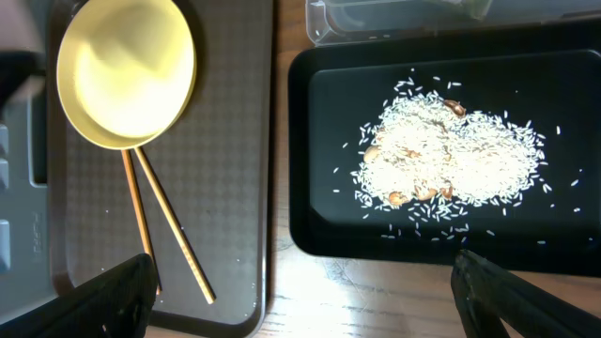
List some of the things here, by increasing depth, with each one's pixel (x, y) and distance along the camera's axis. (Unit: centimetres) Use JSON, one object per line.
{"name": "black tray", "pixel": [549, 76], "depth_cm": 25.4}
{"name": "brown nut", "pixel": [454, 105], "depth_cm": 27.3}
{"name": "brown nut", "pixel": [447, 193], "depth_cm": 27.8}
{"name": "white rice pile", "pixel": [423, 145], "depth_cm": 28.0}
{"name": "brown nut", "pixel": [395, 198], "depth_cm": 29.0}
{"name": "brown nut", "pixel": [372, 152], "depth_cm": 29.4}
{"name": "dark gray tray", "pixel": [210, 166], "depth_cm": 34.1}
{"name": "wooden chopstick", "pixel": [187, 251], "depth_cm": 35.1}
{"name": "yellow bowl", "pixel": [126, 72], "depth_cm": 36.2}
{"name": "wooden chopstick", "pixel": [147, 246], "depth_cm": 36.4}

